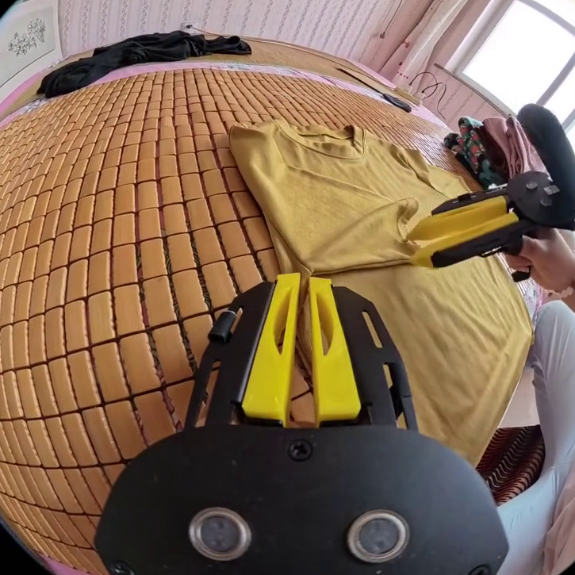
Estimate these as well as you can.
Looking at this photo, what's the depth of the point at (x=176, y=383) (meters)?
0.156
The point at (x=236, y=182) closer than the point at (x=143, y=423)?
No
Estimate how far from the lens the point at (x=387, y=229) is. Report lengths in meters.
0.289
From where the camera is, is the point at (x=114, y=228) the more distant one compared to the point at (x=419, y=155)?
No
